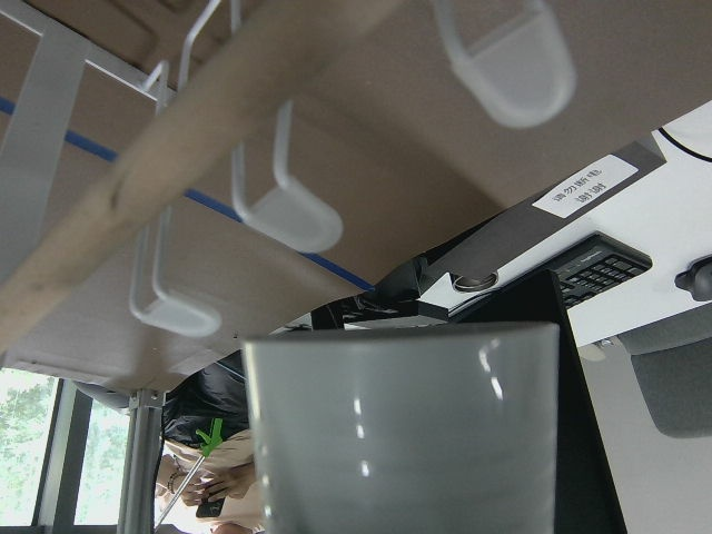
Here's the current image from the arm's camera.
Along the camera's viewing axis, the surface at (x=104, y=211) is 10.2 cm out.
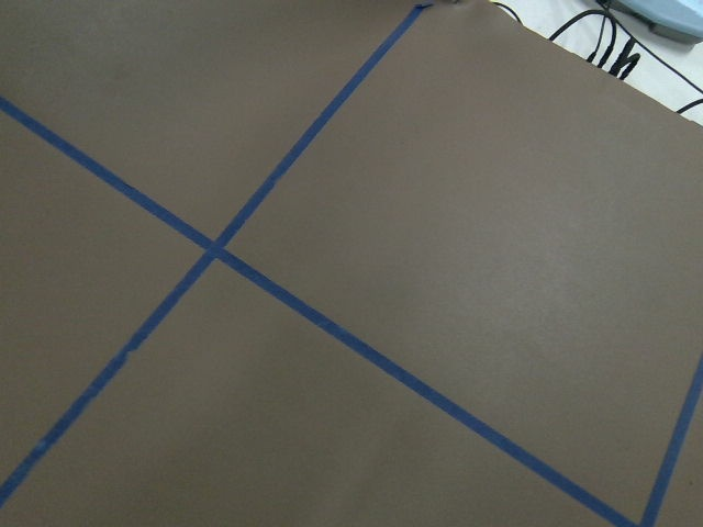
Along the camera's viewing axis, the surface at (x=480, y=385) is 40.1 cm out.
